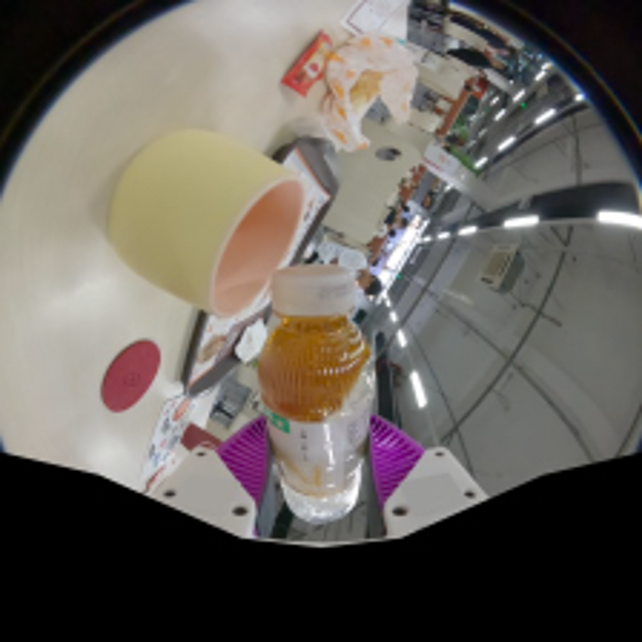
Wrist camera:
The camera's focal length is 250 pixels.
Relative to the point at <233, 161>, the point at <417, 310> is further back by 7.16 meters.
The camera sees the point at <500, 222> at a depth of 4.07 meters.
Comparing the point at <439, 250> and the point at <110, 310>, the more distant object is the point at <439, 250>.
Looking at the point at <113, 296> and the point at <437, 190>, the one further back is the point at <437, 190>.
